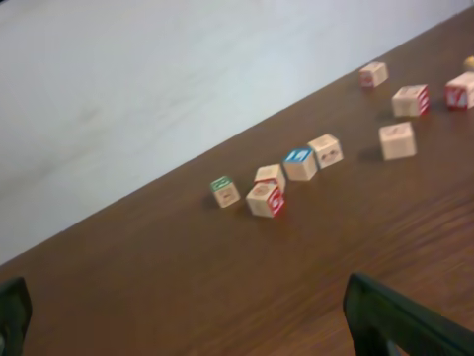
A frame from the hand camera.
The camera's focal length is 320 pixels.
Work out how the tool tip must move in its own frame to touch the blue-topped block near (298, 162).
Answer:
Right 13.9 cm, then down 9.0 cm, then forward 30.6 cm.
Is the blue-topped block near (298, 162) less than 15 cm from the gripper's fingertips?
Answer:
Nope.
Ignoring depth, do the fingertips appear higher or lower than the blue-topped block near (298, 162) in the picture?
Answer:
Lower.
